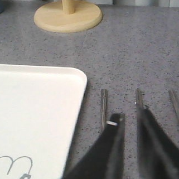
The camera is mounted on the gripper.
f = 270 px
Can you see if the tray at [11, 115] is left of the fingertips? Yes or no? yes
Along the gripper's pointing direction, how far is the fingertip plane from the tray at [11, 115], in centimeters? 22.0 cm in the pointing direction.
